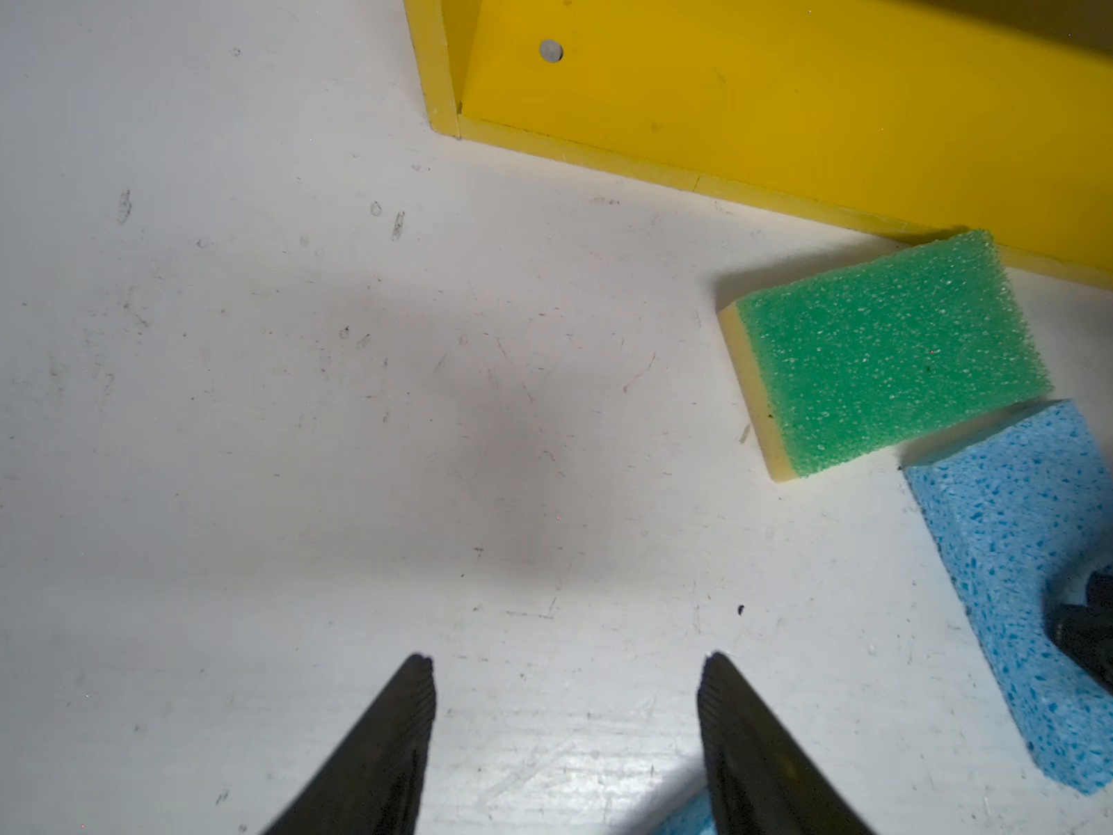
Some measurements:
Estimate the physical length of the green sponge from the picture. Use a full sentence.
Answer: From one end to the other, the green sponge is roughly 11.8 cm.
